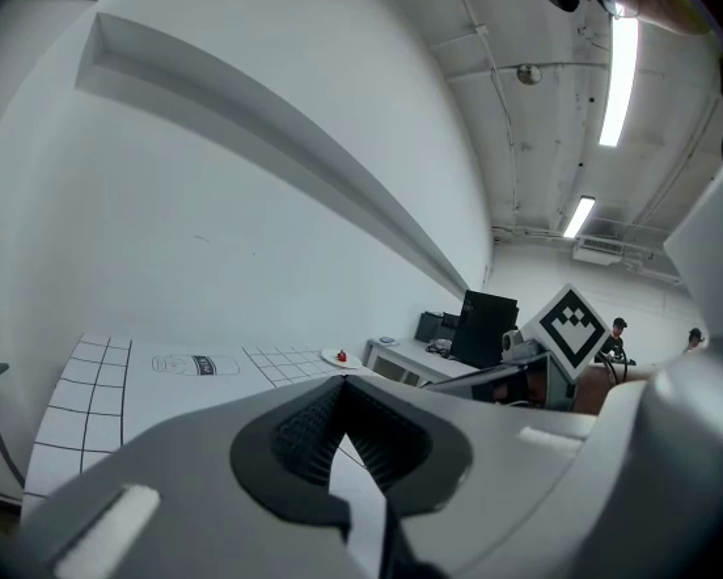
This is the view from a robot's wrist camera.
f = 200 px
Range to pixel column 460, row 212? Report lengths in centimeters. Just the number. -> 166.2
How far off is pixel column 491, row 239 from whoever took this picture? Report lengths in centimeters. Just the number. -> 359.1
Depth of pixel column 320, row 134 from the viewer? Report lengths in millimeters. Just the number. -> 532
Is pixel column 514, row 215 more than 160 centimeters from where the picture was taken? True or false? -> True
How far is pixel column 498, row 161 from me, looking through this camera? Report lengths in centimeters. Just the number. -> 199.0
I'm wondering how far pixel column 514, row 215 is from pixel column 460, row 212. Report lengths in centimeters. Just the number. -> 225.2
